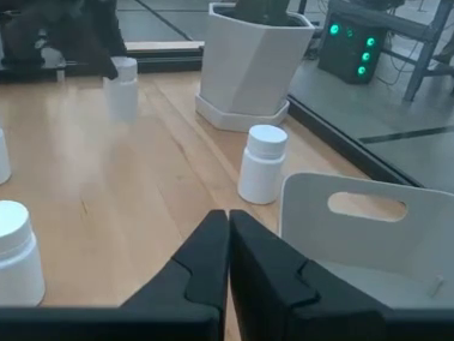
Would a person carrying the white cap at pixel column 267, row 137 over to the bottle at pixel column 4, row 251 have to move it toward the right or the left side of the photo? Left
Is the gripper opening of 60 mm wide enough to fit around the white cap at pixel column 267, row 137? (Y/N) Y
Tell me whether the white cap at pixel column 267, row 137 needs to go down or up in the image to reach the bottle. Down
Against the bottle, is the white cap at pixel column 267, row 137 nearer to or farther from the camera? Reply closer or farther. Farther
